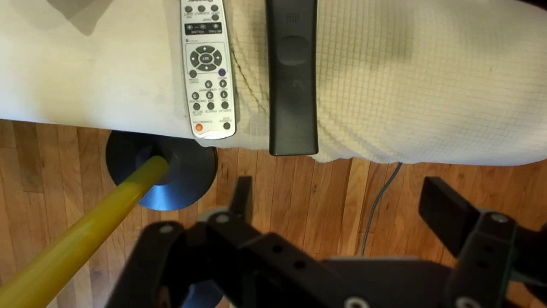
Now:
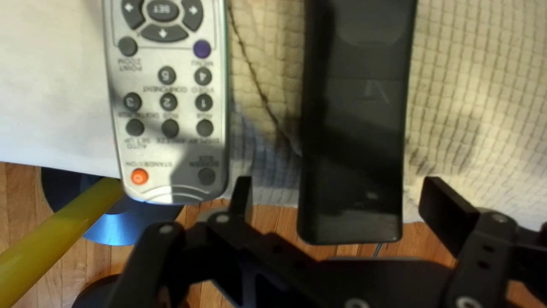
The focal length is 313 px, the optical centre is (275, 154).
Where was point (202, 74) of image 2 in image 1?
[222, 82]
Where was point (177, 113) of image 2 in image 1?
[213, 99]
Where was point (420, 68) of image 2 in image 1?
[325, 71]
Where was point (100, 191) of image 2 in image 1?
[151, 167]
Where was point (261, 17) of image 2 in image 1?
[247, 54]
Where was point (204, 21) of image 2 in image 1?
[222, 60]
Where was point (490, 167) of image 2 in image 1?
[371, 114]
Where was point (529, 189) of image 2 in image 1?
[398, 129]
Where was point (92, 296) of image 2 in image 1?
hidden
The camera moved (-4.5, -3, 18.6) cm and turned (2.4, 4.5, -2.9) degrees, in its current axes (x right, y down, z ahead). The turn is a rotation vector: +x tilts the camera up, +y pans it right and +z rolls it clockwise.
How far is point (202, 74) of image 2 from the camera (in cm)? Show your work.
In image 1: (222, 82)
Lens distortion: small
With the camera's turn undone = (222, 82) rotated by (-2.4, -4.5, 2.9) degrees = (200, 91)
Disparity in y = 91 - 74 = 17 px
Pixels from centre = 91 - 154 = -63 px
Depth = (focal length * move down - pixels from centre * move ahead) / disparity = (313 * (-3) - (-63) * 18.6) / 17 = (-939 - (-1171.8)) / 17 = 232.8 / 17 = 13.7 cm
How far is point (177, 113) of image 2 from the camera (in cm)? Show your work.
In image 1: (213, 99)
Lens distortion: small
With the camera's turn undone = (213, 99) rotated by (-2.4, -4.5, 2.9) degrees = (190, 108)
Disparity in x = 190 - 177 = 13 px
Pixels from centre = 190 - 275 = -85 px
Depth = (focal length * move right - pixels from centre * move ahead) / disparity = (313 * (-4.5) - (-85) * 18.6) / 13 = (-1408.5 - (-1581)) / 13 = 172.5 / 13 = 13.3 cm
